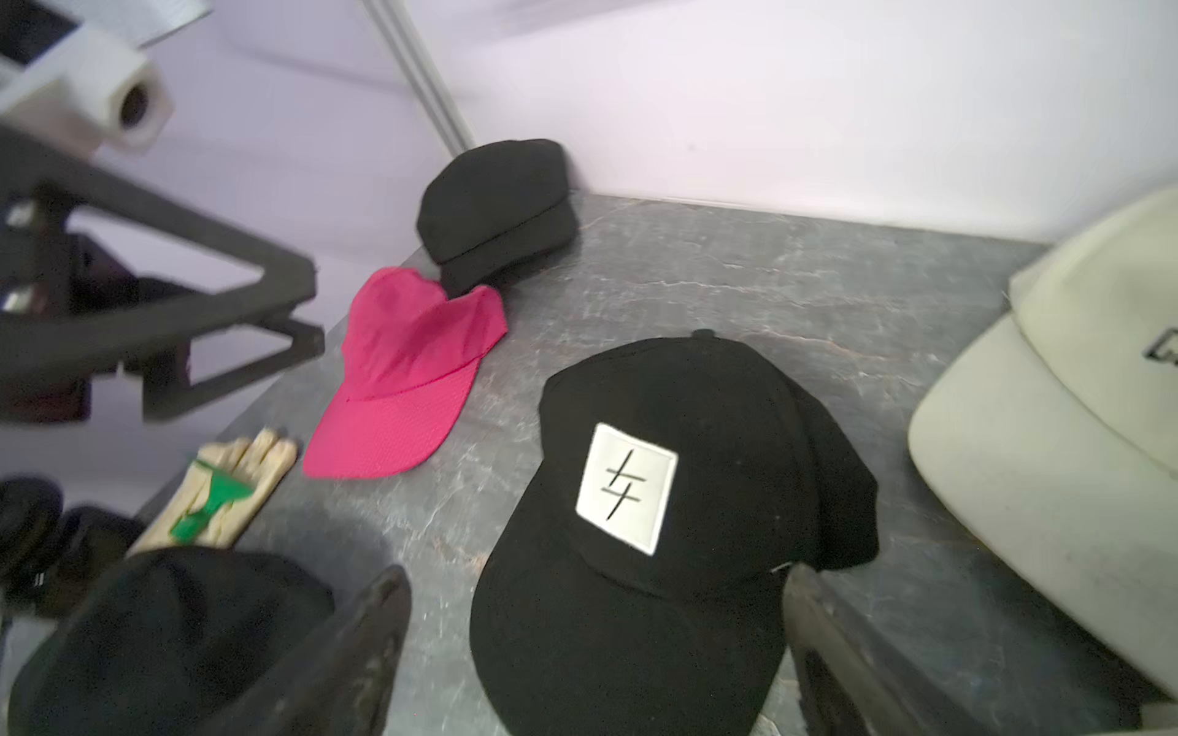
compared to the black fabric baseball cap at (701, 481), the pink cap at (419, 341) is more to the left in this shot.
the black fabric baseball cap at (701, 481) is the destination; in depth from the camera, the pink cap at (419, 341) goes closer
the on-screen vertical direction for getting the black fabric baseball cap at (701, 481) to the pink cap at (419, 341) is up
